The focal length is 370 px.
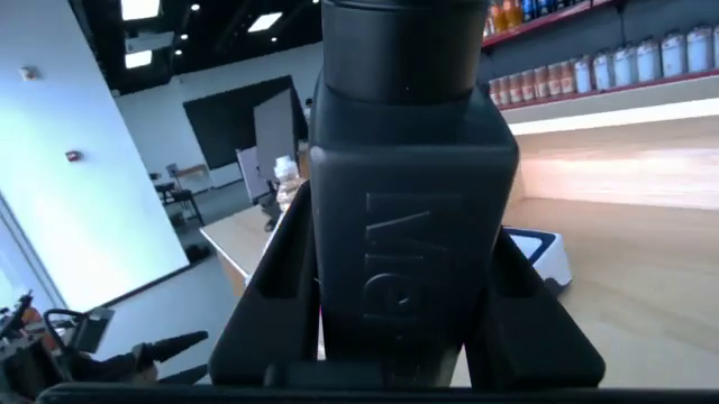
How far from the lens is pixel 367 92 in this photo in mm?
65

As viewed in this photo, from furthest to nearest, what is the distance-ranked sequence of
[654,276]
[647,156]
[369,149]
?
[647,156]
[654,276]
[369,149]

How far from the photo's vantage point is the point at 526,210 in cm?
67.4

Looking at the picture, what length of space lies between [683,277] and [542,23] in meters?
1.82

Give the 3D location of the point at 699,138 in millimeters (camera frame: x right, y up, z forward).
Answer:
(433, 82, 463)

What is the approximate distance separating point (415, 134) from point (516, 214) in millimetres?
668

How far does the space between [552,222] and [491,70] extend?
207.9 centimetres

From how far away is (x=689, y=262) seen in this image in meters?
0.41

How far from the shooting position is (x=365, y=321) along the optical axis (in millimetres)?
82

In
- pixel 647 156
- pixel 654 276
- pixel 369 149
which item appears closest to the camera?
pixel 369 149

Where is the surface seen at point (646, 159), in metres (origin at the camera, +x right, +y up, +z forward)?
(0.413, 0.062, 0.522)

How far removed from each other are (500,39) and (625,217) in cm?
172.4

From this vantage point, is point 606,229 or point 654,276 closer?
point 654,276

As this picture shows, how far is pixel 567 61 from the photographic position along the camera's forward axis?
1.82 m

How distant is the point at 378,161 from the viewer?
2.39 inches

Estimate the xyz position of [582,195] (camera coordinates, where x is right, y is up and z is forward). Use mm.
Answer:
(393, 13, 640)

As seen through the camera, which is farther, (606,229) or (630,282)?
(606,229)

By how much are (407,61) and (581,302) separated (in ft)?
1.46

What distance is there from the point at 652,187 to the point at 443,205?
635mm

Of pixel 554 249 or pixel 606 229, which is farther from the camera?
pixel 606 229

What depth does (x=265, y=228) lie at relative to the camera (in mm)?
1053

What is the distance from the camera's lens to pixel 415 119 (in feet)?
0.21

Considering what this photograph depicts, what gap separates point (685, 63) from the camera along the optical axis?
149.4 cm
